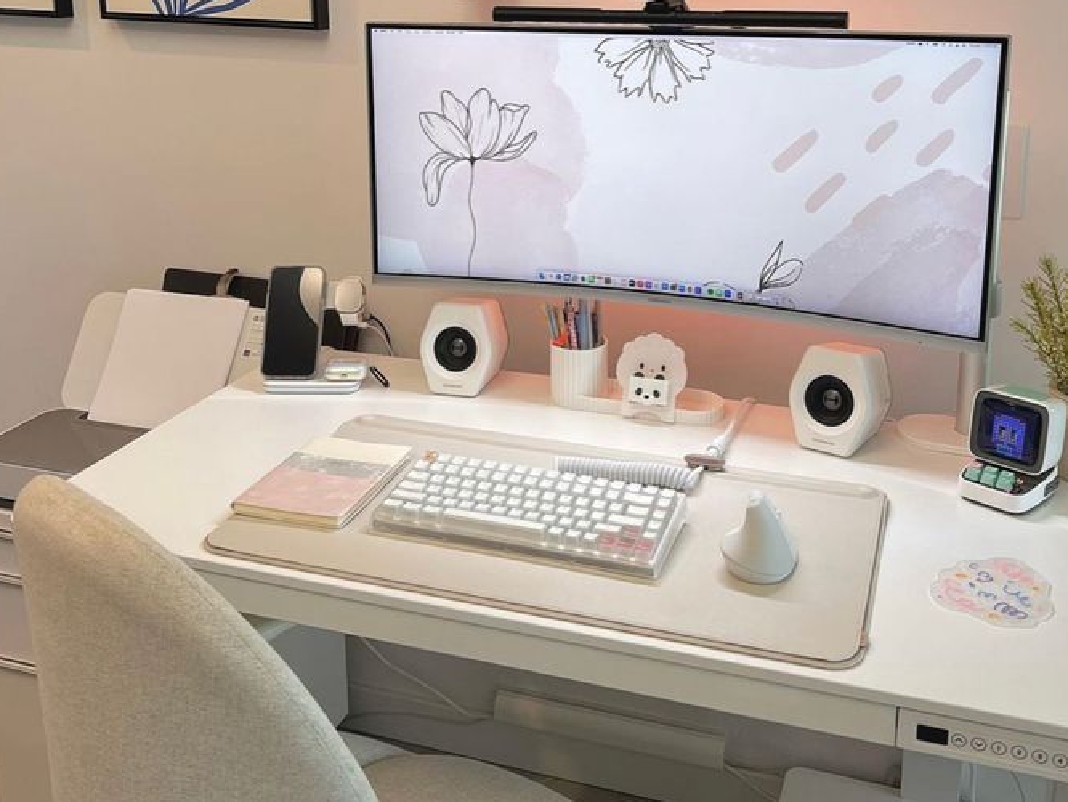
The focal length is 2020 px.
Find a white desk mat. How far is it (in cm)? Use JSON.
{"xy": [602, 594], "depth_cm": 210.5}
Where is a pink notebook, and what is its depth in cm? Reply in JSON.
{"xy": [321, 483], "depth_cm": 231.1}
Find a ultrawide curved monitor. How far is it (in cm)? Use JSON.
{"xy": [695, 169], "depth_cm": 244.9}
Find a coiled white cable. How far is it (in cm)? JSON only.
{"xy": [634, 472], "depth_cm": 233.6}
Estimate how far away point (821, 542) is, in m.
2.186
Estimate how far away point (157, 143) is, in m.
3.011
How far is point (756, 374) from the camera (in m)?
2.702
